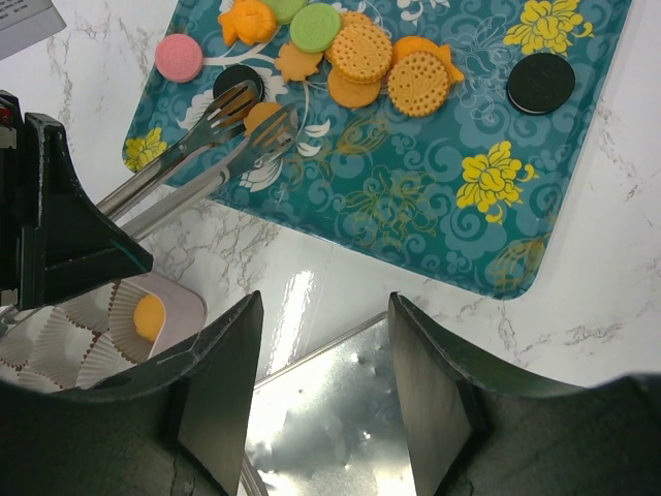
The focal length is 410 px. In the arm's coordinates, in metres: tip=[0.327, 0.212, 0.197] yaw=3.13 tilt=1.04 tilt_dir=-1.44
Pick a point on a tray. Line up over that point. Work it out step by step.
Tray: at (373, 183)
Spot straight below the gripper: (380, 308)
Offset right in the image ≈ -0.002 m
Offset up in the image ≈ 0.102 m
Image right, in the arm's axes = (cos(yaw), sin(yaw)) = (cos(3.13), sin(3.13)) = (-1.000, 0.012)
Image up, in the arm's axes = (-sin(yaw), cos(yaw)) = (-0.012, -1.000)
Move = offset right × image right + offset up × image up = -0.002 × (-1.000, 0.012) + 0.102 × (-0.012, -1.000) = (0.001, -0.102) m
Target = tip + move = (0.327, 0.212) + (0.001, -0.102) = (0.328, 0.110) m
Distance to move = √(0.001² + (-0.102)²) = 0.102 m
Lined up before moving (within 0.02 m)? 0.102 ≥ 0.02, so no
